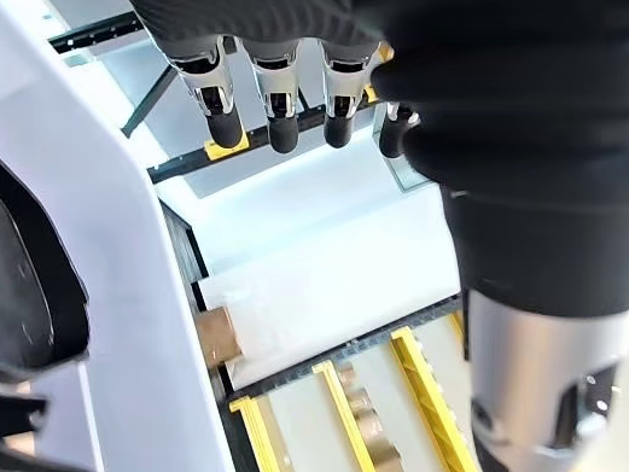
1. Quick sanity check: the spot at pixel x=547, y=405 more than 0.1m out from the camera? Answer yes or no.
No
